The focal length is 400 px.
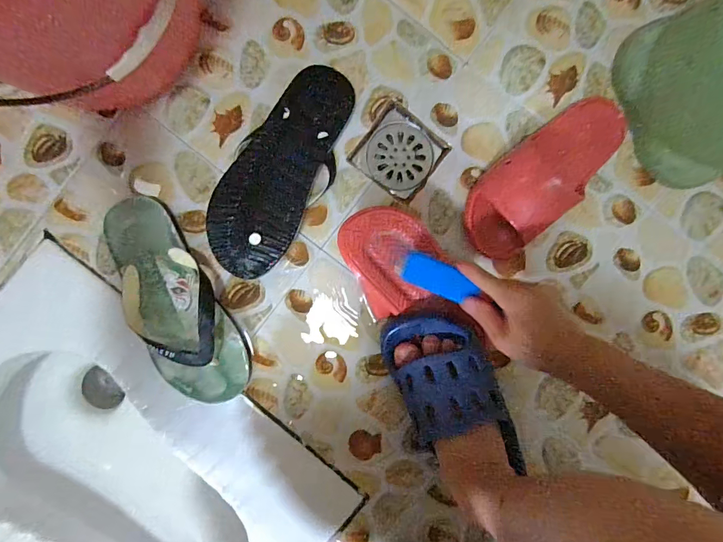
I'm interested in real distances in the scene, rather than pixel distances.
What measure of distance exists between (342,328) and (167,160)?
0.306 meters

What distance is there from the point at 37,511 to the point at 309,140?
0.625m

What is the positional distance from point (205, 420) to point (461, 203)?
16.69 inches

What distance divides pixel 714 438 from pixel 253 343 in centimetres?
46.6

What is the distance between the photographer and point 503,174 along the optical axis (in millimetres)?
495

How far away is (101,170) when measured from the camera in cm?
50.5

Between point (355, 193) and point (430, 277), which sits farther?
point (355, 193)

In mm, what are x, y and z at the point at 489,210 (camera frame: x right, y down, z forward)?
(155, -73, 486)

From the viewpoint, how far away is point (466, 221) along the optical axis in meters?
0.498

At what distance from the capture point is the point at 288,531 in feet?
1.734

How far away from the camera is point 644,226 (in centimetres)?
51.2

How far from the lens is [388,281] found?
47.6 cm

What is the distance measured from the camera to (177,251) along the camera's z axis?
491 millimetres

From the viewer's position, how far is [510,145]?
0.506m

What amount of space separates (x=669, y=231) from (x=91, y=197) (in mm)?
731

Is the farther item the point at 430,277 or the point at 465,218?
the point at 465,218

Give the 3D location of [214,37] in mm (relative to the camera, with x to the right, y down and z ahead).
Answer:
(-183, -291, 500)

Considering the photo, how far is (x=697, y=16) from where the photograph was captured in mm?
423

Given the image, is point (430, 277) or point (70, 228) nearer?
point (430, 277)

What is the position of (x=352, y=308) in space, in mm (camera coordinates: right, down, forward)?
(-12, 49, 522)

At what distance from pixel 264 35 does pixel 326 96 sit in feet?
0.395
